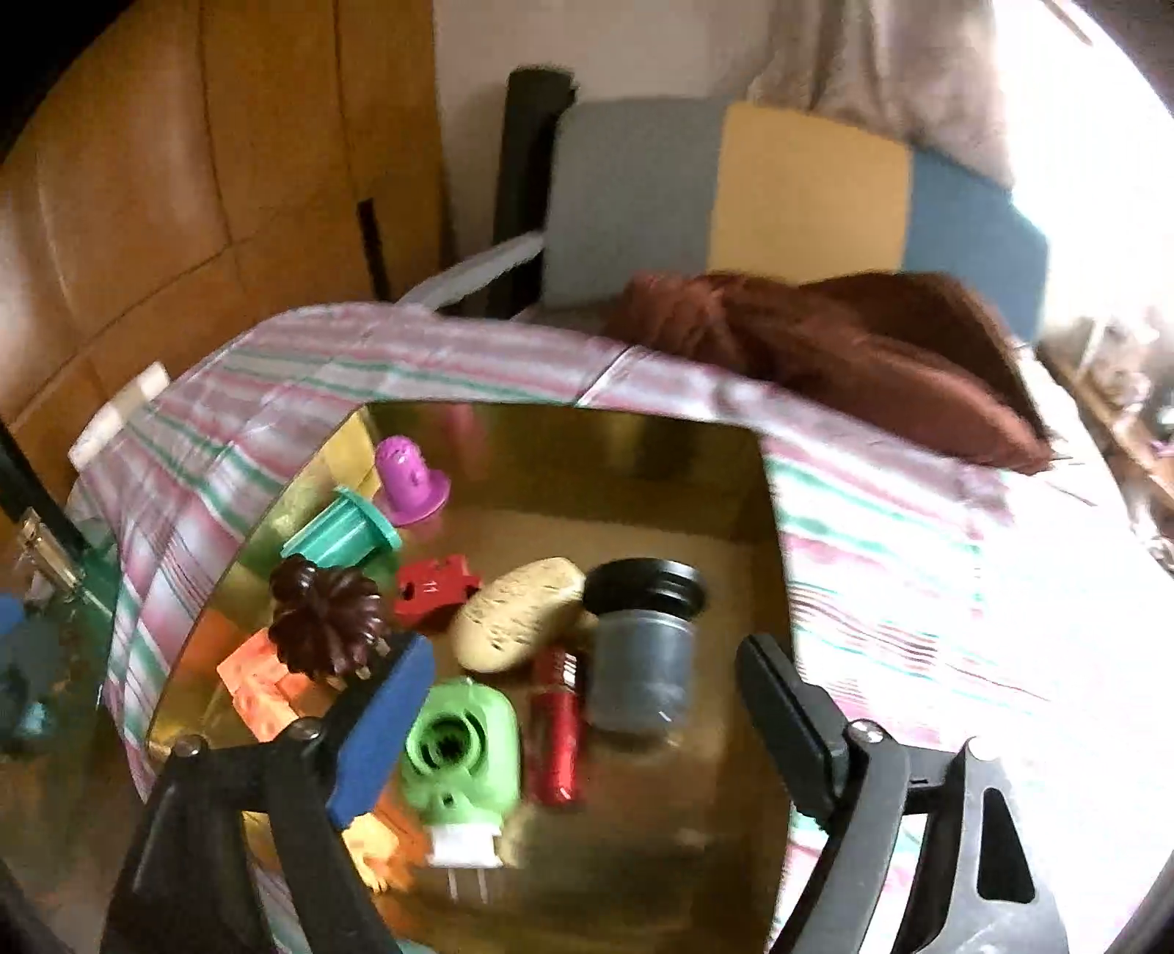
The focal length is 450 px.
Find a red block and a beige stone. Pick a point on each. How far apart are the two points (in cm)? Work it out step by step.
Red block: pixel (434, 588), depth ~ 21.9 cm
Beige stone: pixel (518, 613), depth ~ 19.9 cm
Offset in the image plane ~ 4.7 cm
Depth offset = 21.9 - 19.9 = 2.0 cm
Straight-line distance = sqrt(offset in the image plane**2 + depth offset**2) = sqrt(4.7**2 + 2.0**2) = 5.1 cm
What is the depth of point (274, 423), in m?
0.385
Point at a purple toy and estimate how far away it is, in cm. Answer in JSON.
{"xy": [408, 481], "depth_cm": 26.0}
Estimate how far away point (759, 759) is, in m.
0.170
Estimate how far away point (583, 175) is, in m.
0.775
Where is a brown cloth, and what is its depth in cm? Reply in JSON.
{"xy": [844, 346], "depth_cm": 34.8}
